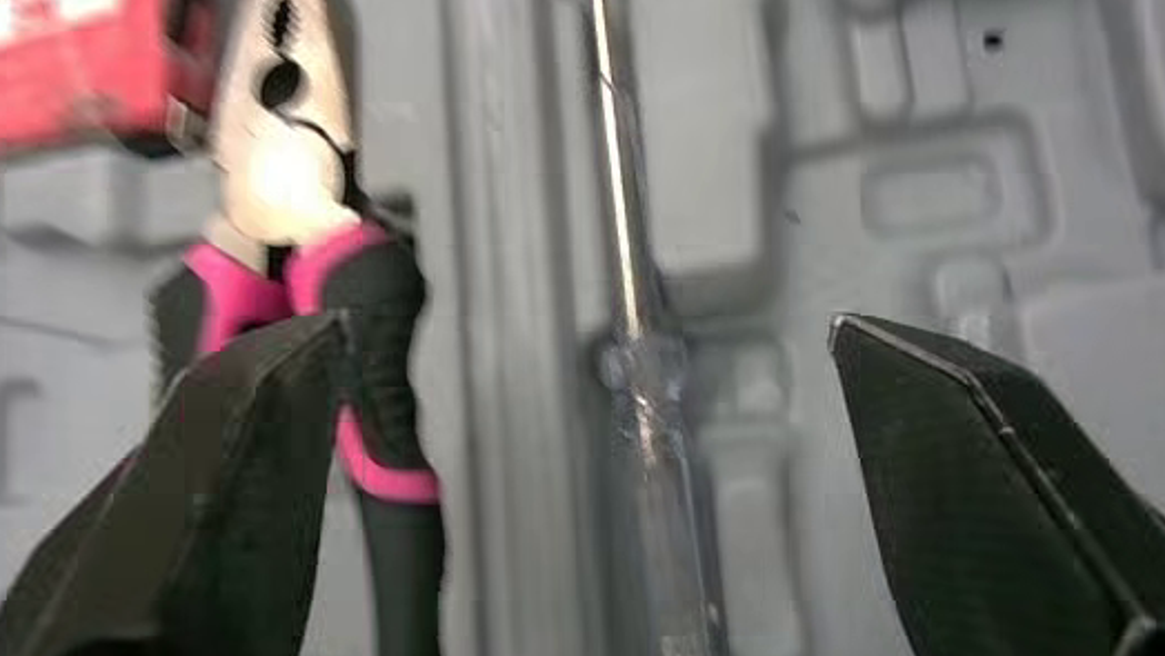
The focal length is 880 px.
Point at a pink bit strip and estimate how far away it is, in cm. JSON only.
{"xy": [243, 296], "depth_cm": 13.6}
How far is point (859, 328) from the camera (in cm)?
9.6
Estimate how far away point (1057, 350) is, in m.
0.114
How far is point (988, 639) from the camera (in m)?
0.068
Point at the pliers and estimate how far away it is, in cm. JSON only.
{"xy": [296, 245], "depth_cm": 13.7}
